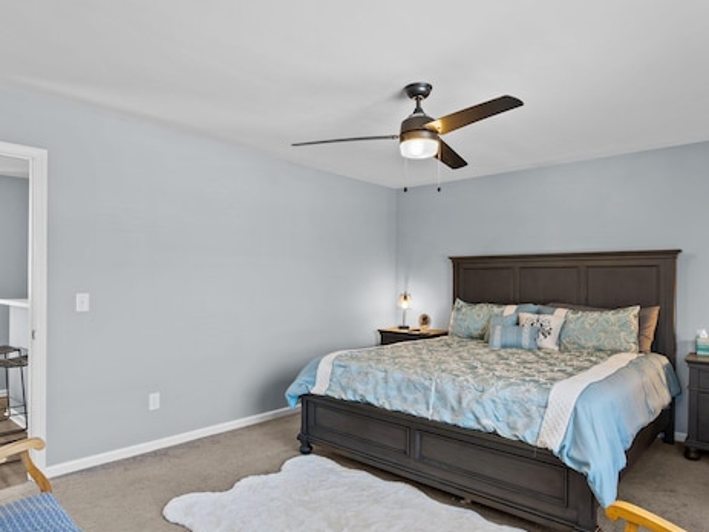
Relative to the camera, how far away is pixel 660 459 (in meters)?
3.58

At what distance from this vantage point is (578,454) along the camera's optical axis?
2.31 metres

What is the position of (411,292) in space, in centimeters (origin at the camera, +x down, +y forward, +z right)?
(33, 603, 71)

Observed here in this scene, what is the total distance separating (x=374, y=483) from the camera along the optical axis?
3055 mm

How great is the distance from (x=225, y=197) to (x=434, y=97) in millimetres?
2072

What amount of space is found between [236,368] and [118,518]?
5.83 feet

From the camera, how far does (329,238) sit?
5302 millimetres

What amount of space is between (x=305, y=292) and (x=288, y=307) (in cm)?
28

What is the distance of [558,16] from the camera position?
2.18 meters

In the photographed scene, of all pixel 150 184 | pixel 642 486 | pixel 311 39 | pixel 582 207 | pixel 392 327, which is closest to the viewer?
pixel 311 39

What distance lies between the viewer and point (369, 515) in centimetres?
263

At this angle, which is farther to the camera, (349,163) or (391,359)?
(349,163)

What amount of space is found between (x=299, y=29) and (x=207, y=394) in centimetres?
301

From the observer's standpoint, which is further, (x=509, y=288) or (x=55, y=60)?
(x=509, y=288)

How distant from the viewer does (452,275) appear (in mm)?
5586

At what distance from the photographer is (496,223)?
5.26 meters

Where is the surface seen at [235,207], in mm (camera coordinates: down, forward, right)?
(-516, 4367, -1064)

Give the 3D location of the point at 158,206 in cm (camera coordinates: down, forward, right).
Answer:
(-47, 386, -154)

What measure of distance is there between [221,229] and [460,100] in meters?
2.29

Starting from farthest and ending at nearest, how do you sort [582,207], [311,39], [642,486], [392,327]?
[392,327] → [582,207] → [642,486] → [311,39]

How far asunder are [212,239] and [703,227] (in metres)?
4.15

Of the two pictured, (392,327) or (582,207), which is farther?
(392,327)

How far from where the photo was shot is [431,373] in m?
3.03
